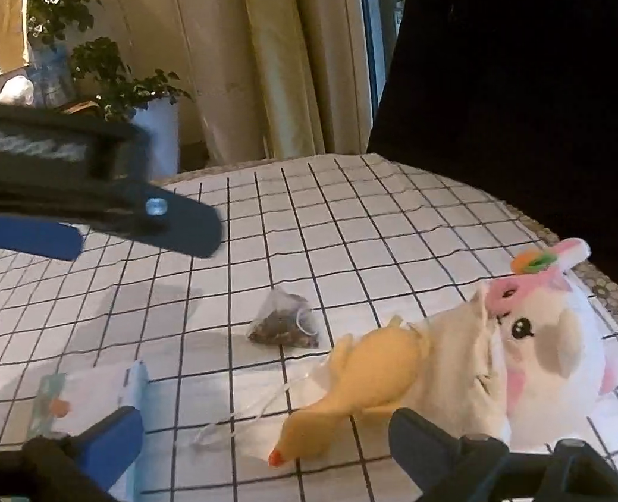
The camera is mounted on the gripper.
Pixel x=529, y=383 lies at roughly 18.8 cm from the camera.
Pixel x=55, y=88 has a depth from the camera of 155.9 cm.
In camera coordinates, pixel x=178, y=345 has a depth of 33.1 cm.
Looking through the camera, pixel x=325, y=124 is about 164.9 cm away.
